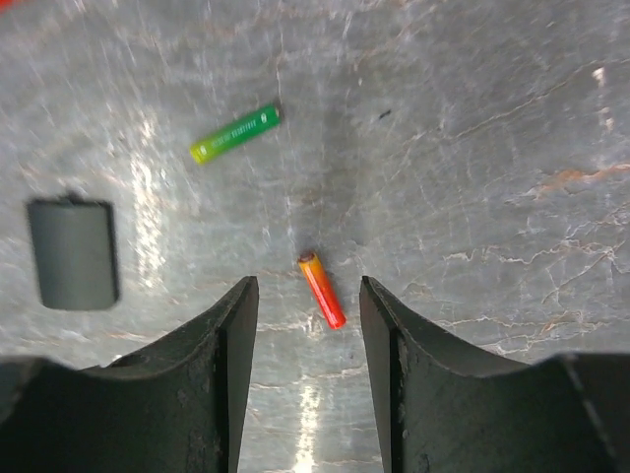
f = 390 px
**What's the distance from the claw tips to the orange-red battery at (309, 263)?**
Around 44 mm.

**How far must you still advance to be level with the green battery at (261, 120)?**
Around 68 mm.

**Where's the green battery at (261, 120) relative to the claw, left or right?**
Left.

